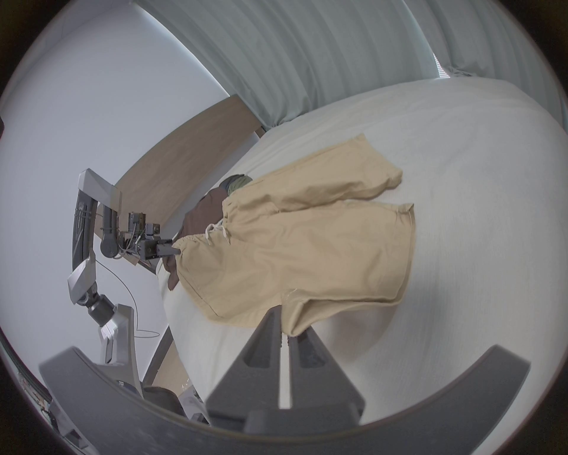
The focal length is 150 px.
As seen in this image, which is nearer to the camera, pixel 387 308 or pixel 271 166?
pixel 387 308

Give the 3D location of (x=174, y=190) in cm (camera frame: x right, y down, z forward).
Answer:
(-69.2, -24.0, 83.5)

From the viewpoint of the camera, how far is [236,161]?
1.150 m

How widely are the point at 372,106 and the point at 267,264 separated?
2.351 ft

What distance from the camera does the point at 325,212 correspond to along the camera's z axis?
0.820 feet

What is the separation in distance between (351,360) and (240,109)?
1.599 m

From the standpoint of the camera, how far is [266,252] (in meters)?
0.244

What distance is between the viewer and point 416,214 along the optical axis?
15.9cm

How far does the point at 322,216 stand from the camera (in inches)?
9.77

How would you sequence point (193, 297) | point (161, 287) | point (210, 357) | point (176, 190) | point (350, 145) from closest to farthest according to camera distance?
point (210, 357) < point (193, 297) < point (350, 145) < point (161, 287) < point (176, 190)

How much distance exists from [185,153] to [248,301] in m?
1.085

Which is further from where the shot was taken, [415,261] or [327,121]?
[327,121]

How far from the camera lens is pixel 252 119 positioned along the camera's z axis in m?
1.192

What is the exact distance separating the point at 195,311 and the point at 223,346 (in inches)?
5.47

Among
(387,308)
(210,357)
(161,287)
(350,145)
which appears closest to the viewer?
(387,308)

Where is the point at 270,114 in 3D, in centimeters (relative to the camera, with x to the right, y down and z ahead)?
(-11.0, -99.7, 115.2)

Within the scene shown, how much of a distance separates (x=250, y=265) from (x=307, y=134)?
61.0 centimetres

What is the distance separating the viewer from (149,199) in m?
0.735

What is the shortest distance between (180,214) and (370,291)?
42.36 inches

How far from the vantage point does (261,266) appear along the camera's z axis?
237 millimetres

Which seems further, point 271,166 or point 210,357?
point 271,166

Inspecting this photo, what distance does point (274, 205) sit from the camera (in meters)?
0.311

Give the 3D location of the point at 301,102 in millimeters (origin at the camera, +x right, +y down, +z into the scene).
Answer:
(144, -960, 961)
